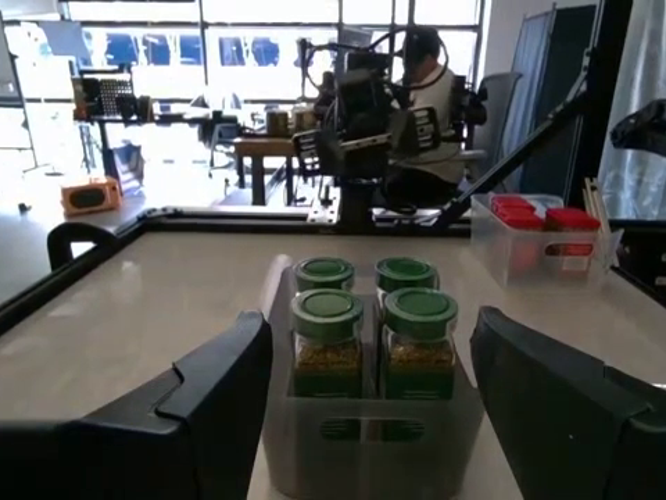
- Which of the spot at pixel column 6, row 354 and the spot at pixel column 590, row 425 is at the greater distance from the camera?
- The more distant is the spot at pixel column 6, row 354.
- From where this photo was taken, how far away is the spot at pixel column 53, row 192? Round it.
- That's 3.44 metres.
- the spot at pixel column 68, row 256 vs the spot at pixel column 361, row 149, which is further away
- The spot at pixel column 68, row 256 sits farther back.
